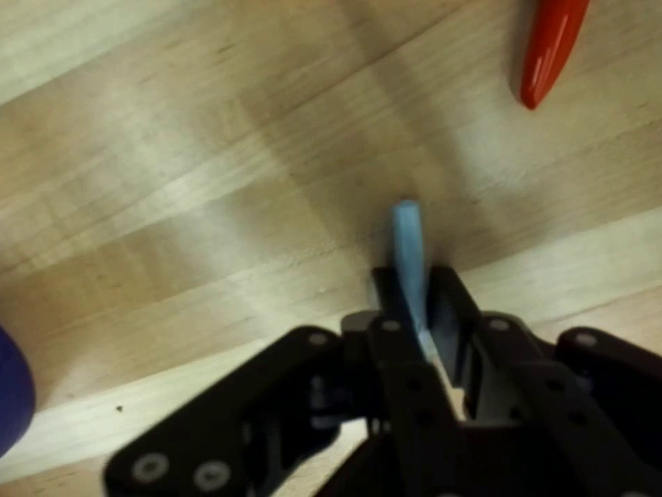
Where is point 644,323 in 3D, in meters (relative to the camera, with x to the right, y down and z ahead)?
(0.103, 0.025, 0.168)

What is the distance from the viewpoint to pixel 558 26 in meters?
0.132

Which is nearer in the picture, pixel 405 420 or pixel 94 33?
pixel 405 420

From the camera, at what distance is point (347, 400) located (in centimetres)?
12.1

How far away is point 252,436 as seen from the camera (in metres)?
0.094

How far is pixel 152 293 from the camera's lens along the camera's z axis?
0.176 meters

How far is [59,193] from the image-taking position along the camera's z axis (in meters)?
0.166

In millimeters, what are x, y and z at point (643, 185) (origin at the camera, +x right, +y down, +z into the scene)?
(93, -19, 153)

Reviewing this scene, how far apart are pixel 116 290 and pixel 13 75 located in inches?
2.95

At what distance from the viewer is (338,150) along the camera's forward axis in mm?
155

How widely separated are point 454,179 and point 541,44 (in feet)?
0.141

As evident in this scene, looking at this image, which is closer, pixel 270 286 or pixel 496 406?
pixel 496 406

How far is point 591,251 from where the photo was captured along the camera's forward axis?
161 mm

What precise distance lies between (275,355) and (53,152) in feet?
0.348

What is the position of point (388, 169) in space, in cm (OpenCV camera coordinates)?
(1.8, -2.4, 15.6)

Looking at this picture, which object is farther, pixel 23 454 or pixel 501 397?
pixel 23 454

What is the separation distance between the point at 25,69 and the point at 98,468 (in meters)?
0.155

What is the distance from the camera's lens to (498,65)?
0.144 meters

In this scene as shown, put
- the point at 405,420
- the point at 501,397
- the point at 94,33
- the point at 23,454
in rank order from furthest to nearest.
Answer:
1. the point at 23,454
2. the point at 94,33
3. the point at 501,397
4. the point at 405,420

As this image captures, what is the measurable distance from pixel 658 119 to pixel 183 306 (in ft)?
0.523

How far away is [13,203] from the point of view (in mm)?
168

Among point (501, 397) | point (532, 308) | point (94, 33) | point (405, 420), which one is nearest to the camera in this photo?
point (405, 420)

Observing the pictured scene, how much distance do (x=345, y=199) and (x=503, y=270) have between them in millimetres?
57
